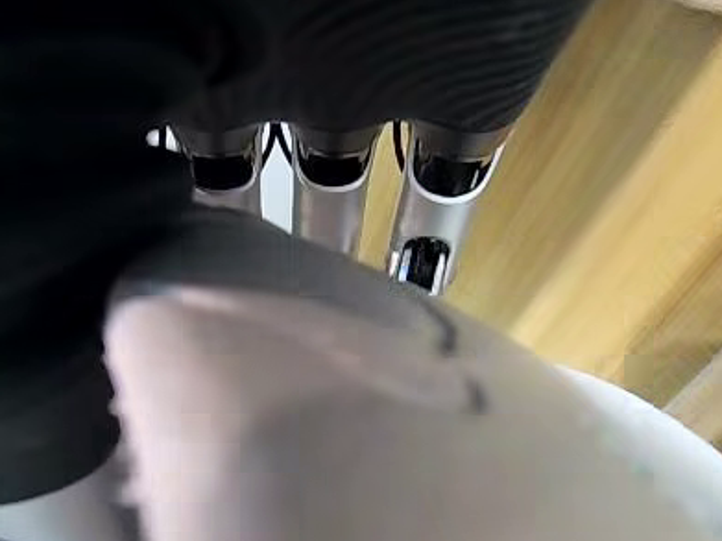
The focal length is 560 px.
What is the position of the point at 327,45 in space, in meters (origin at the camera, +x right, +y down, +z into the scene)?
(-0.004, -0.026, 0.069)

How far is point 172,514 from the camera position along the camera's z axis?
0.179 feet

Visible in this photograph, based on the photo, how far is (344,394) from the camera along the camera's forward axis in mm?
67

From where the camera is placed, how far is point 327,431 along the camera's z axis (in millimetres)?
63

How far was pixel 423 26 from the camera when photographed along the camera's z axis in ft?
0.232

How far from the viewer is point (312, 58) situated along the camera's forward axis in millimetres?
70

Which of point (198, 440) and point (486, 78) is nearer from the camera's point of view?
point (198, 440)

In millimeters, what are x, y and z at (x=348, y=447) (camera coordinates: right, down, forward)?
(-1, 21, 63)

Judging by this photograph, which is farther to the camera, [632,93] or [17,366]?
[632,93]

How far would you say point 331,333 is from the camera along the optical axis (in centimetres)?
6.8

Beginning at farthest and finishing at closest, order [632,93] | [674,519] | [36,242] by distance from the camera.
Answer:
[632,93]
[674,519]
[36,242]

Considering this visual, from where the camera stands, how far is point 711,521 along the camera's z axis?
75mm

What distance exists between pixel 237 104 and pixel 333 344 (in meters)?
0.034

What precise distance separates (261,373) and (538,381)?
42 millimetres

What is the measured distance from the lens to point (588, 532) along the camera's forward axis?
67 mm

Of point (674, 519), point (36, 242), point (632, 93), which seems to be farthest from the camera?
point (632, 93)

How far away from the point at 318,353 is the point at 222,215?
0.90 inches

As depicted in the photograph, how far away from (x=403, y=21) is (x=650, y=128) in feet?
0.389

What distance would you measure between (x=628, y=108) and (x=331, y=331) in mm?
138

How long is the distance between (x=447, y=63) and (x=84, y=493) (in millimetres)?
73

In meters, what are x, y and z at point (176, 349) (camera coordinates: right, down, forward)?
(-0.021, 0.009, 0.061)

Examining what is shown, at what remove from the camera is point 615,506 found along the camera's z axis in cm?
7.1

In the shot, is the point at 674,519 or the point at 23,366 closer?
the point at 23,366
